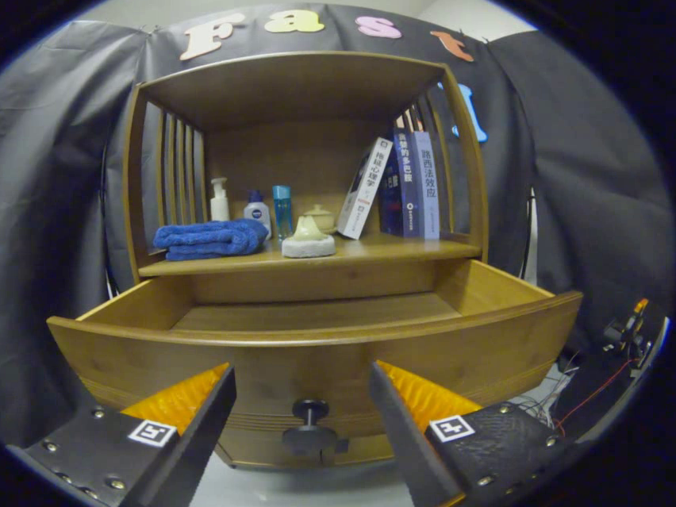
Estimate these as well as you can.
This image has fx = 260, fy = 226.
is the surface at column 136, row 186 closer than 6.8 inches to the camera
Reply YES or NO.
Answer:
NO
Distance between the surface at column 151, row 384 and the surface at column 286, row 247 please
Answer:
approx. 25.7 centimeters
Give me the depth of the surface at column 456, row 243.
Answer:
approx. 42.6 centimeters
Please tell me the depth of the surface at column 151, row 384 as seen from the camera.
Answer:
approx. 15.1 centimeters
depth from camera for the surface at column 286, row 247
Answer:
approx. 35.1 centimeters
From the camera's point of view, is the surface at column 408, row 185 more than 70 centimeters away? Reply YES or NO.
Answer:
NO
